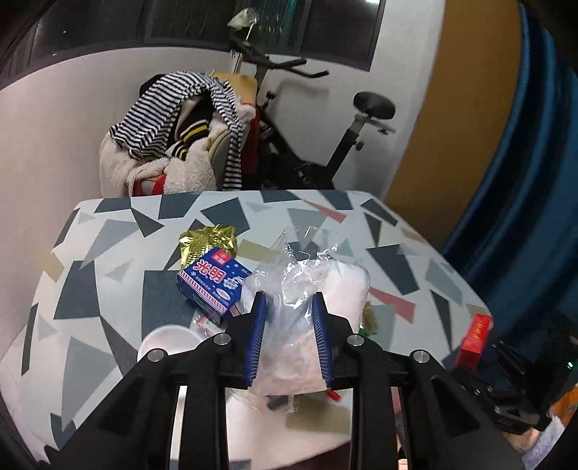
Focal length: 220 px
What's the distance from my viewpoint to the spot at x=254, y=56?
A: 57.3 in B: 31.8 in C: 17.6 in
B
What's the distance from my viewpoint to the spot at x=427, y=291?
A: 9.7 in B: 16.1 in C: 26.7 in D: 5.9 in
B
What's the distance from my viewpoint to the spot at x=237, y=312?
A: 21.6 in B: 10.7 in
B
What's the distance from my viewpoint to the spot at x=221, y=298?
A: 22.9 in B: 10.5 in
B
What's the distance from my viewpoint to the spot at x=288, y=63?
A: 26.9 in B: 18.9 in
A
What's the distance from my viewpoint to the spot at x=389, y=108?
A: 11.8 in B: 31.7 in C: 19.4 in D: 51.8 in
B
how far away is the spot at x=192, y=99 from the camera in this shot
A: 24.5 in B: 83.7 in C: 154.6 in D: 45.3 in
A
